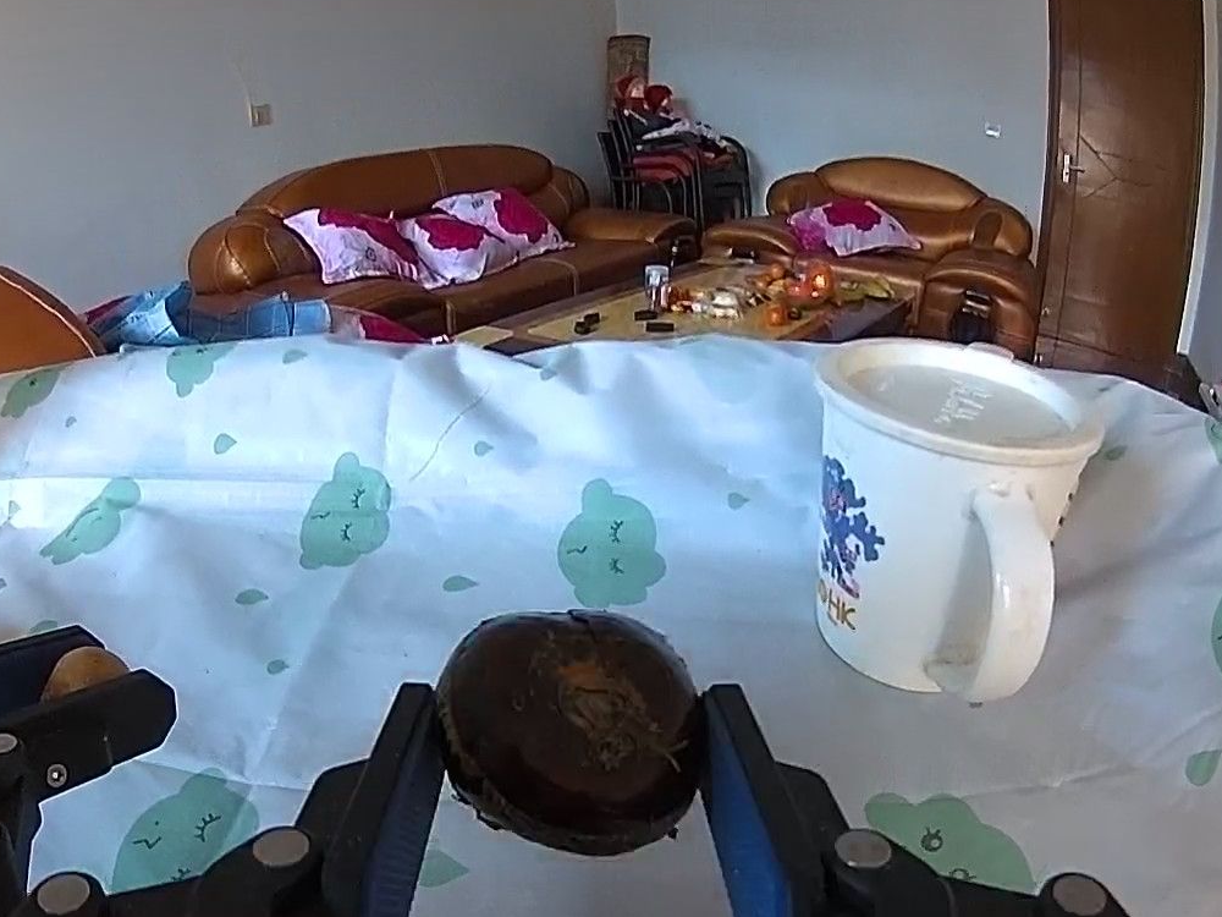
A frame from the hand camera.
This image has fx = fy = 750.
1. Is it a mistake to think the dark brown round fruit at column 572, row 725 is larger in real life than the white mug?
Yes.
2. When grasped by the same hand, would the white mug stick out further from the fingers than the dark brown round fruit at column 572, row 725?
Yes.
3. If a tool sweeps the white mug rightward in the camera image, does the white mug get closer to the dark brown round fruit at column 572, row 725?
No.
4. If the white mug were exchanged with the dark brown round fruit at column 572, row 725, would the white mug have to travel rightward in the camera's view?
No.
5. Sorting by position in the frame with the lowest in the image listed first, which of the dark brown round fruit at column 572, row 725 or the white mug comes first?
The dark brown round fruit.
6. If depth is the z coordinate along the optical axis, pointing away from the lens, is the depth of the dark brown round fruit at column 572, row 725 lower than that of the white mug?
Yes.
